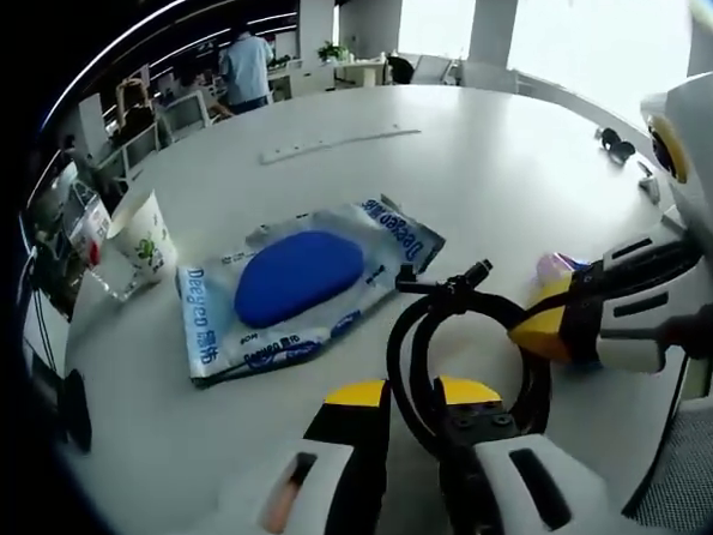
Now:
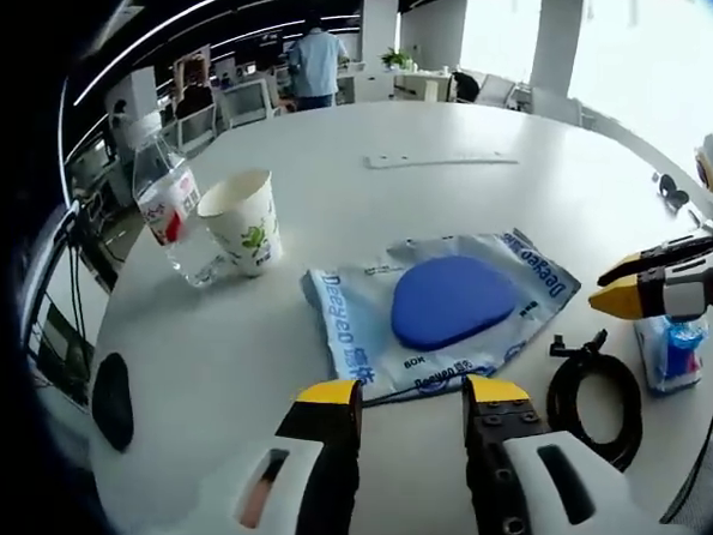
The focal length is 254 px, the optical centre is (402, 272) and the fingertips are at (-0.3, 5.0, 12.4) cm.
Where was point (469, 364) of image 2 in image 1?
[296, 338]
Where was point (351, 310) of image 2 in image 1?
[210, 297]
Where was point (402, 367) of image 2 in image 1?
[238, 344]
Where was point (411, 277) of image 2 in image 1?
[259, 260]
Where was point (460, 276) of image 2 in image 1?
[307, 251]
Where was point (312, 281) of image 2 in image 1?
[178, 276]
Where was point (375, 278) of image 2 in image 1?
[230, 266]
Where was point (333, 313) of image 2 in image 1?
[191, 302]
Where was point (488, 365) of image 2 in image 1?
[318, 339]
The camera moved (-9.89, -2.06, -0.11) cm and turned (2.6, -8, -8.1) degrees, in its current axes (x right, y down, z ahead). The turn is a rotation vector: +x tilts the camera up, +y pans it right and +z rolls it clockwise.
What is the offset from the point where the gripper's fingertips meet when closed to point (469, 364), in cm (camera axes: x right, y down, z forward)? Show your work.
In image 1: (296, 338)
Lens distortion: too large to triangulate
Estimated depth ≈ 16.2 cm
Right of the camera ≈ 4.5 cm
Down from the camera ≈ 6.3 cm
Offset = (right, down, depth) - fingertips = (4.5, 6.3, 16.2) - (-0.3, 5.0, 12.4) = (4.8, 1.3, 3.8) cm
Is that point where the fingertips would close? no
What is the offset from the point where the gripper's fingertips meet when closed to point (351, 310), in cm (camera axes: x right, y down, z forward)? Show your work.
In image 1: (210, 297)
Lens distortion: too large to triangulate
Estimated depth ≈ 18.5 cm
Right of the camera = (x - centre x) × depth / focal length = (351 - 402) × 18.5 / 254 = -3.7 cm
Down from the camera = (y - centre y) × depth / focal length = (310 - 272) × 18.5 / 254 = 2.8 cm
Offset = (right, down, depth) - fingertips = (-3.7, 2.8, 18.5) - (-0.3, 5.0, 12.4) = (-3.4, -2.2, 6.1) cm
Is that point where the fingertips would close? no
